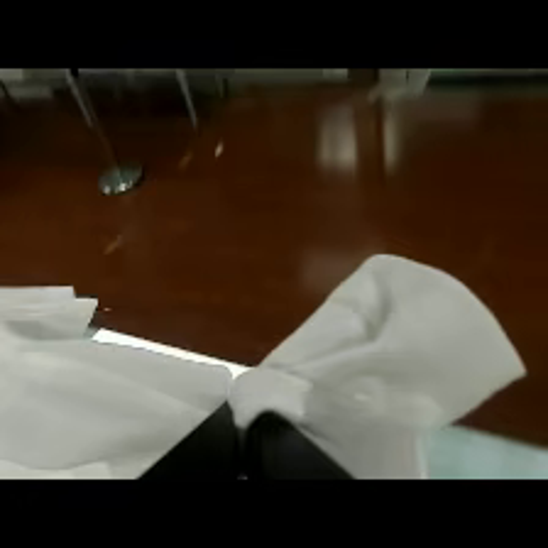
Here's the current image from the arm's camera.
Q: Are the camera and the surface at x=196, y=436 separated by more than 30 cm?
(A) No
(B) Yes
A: (A)
